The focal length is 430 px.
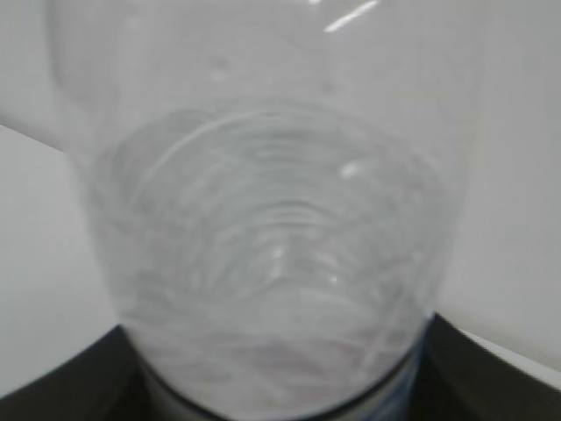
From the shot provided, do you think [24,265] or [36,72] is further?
[36,72]

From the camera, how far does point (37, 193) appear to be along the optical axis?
1.589 feet

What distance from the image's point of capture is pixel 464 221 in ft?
1.139

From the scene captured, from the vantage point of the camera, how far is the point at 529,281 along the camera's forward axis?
0.344m

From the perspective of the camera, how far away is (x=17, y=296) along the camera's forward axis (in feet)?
1.176

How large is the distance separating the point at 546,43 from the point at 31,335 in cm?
41.1

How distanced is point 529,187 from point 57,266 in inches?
15.65

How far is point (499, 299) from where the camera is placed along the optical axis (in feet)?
1.192

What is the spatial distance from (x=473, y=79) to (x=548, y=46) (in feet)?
0.153

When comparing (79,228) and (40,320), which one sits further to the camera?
(79,228)

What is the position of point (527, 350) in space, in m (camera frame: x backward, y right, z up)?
(-0.369, 0.208, -0.133)

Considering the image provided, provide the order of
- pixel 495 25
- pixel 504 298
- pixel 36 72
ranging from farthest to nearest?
pixel 36 72 > pixel 504 298 > pixel 495 25

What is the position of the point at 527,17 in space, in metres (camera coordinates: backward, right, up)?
(-0.268, 0.151, 0.109)

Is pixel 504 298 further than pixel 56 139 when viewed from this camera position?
No

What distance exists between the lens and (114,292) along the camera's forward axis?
0.364m

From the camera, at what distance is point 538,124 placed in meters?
0.291

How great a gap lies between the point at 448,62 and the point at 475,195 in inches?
4.04

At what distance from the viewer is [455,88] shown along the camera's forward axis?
30.8 centimetres

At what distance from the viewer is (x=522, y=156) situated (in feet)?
1.002

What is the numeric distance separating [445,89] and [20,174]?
0.475 m

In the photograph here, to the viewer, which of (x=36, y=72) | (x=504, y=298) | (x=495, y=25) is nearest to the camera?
(x=495, y=25)

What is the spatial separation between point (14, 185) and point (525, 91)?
51.1cm

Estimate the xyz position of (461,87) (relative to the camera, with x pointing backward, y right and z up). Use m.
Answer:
(-0.306, 0.127, 0.076)
